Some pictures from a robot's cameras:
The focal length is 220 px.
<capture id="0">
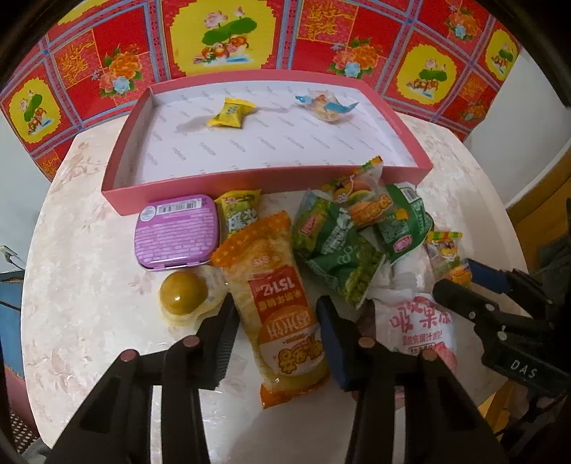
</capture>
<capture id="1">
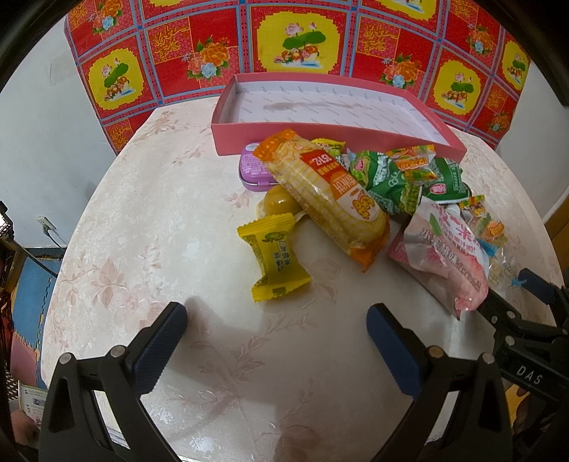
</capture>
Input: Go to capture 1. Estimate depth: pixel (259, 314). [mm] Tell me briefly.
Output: Maybe 114mm.
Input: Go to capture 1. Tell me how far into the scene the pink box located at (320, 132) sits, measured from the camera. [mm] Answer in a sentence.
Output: The pink box located at (320, 132) sits about 164mm away.
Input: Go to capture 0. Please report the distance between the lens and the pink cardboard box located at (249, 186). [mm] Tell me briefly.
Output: 146mm.
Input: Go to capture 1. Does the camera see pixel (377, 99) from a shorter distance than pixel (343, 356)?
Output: no
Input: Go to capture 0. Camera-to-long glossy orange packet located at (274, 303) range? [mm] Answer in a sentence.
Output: It's 105mm away.
